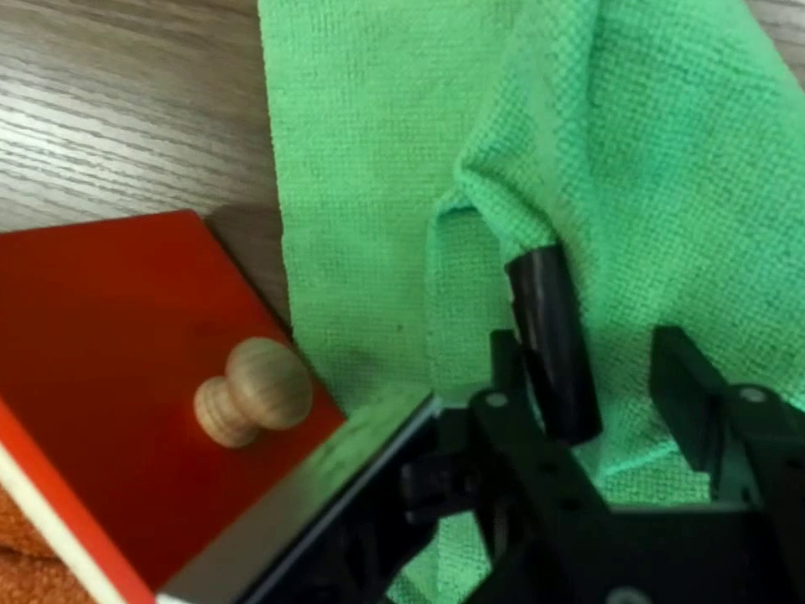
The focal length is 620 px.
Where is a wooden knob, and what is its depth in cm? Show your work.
Location: (268, 387)
Endpoints: (226, 360), (281, 430)
Span in the image = sqrt((281 - 226)**2 + (430 - 360)**2) = 89 px
True span ~ 2.1 cm
Depth = focal length * true span / span in the image = 620 * 2.1 / 89 = 14.6 cm
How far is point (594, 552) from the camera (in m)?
0.075
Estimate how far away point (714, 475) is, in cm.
13.2
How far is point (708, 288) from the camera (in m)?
0.155
